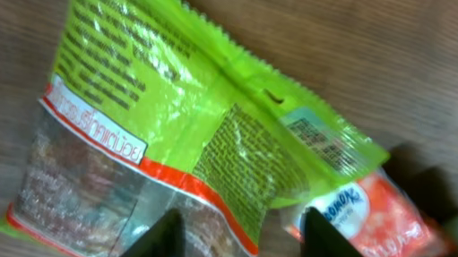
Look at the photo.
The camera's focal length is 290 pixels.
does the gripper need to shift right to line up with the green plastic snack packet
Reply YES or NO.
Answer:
NO
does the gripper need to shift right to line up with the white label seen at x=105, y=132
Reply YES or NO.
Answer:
NO
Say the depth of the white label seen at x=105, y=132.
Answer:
~11.5 cm
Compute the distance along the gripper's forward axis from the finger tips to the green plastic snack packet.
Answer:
~2.7 cm
